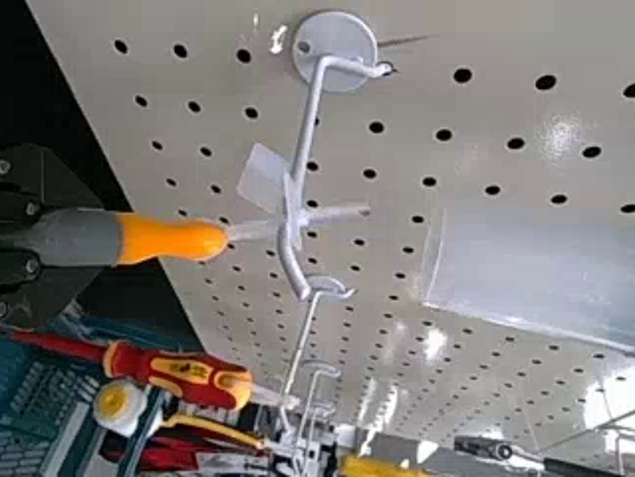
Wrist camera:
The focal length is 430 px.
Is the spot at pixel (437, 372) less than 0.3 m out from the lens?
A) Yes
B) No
B) No
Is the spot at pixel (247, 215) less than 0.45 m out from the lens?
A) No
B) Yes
B) Yes
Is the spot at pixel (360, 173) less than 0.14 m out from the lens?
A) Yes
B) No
B) No
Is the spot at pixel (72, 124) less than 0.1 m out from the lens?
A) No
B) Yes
A) No
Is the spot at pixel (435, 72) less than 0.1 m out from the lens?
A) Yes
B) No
B) No
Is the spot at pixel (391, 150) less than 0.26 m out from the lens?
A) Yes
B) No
A) Yes
